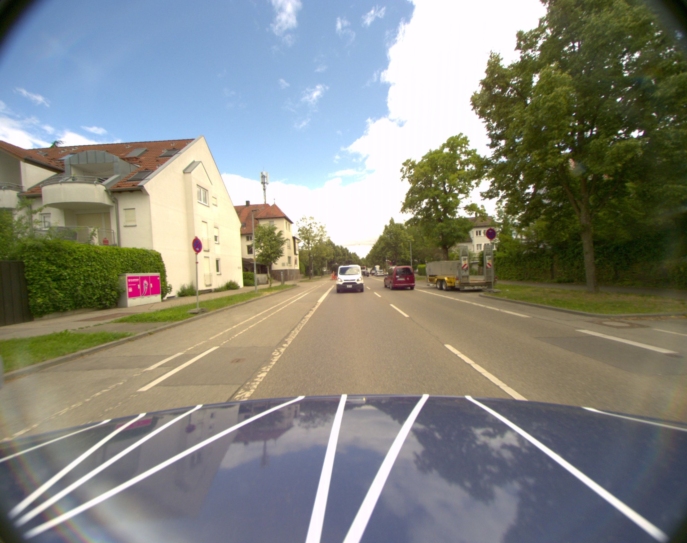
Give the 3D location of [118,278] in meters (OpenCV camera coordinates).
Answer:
(-10.54, 0.19, 11.25)

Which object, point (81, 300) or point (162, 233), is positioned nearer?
point (81, 300)

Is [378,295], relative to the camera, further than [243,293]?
No

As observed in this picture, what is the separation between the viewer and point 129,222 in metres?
14.1

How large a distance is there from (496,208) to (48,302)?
1110 inches

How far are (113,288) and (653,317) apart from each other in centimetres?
1939

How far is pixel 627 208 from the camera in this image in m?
10.1

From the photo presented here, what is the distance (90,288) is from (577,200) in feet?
65.3

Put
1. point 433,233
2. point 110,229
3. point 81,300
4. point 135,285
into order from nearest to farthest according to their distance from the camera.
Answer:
point 81,300, point 135,285, point 110,229, point 433,233

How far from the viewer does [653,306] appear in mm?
7729

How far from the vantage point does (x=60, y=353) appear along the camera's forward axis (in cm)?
511

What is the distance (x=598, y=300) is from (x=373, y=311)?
328 inches

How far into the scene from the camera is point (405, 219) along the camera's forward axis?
207ft

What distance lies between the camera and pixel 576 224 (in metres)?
11.3

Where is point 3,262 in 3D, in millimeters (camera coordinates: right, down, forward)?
(-12857, -454, 9077)

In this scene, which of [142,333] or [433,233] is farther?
[433,233]

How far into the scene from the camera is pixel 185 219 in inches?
669

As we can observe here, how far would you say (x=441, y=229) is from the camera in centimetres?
2316

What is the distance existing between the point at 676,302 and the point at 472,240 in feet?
142

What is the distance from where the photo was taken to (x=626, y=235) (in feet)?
39.8

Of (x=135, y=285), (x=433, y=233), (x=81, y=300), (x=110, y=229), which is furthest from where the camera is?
(x=433, y=233)

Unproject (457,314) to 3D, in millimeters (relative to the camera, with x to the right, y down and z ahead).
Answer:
(3927, 1418, 8416)

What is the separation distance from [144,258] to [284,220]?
28817 millimetres
